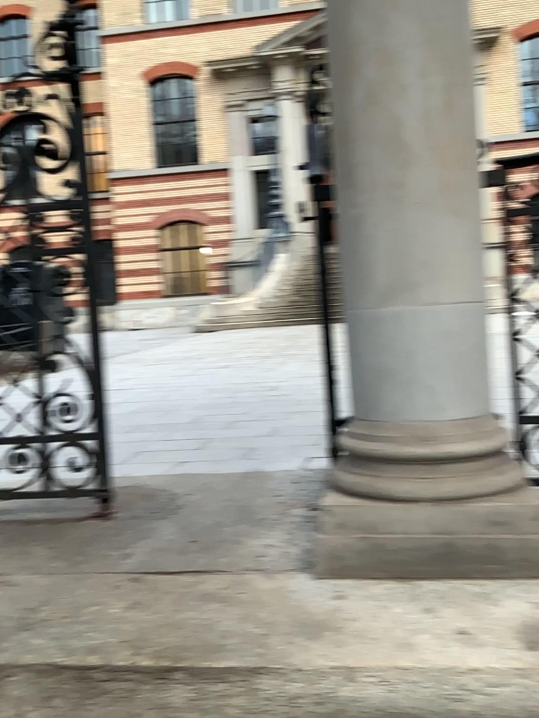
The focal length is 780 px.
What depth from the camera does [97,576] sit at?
6.81 feet

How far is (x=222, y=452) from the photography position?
12.4 ft

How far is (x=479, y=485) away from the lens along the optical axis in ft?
6.36

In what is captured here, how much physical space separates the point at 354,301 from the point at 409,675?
91 cm

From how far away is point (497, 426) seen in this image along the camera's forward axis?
2.00 meters

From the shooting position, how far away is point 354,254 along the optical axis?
201cm

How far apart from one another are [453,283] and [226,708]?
1101mm

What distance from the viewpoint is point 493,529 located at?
1.90 metres

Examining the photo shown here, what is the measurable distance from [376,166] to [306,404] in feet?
9.44

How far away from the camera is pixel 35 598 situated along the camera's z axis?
1.95 meters

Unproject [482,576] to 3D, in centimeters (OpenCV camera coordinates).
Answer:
(50, 51, 186)

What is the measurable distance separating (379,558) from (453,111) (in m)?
1.13

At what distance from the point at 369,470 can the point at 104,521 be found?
1.04m

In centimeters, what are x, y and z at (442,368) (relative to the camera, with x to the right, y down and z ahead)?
(44, 2, 197)

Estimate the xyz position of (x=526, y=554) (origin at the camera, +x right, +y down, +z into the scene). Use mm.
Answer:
(607, 461, 1871)

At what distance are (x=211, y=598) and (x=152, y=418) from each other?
2.82 m

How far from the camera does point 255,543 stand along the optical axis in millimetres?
2268

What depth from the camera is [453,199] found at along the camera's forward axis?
6.42 ft
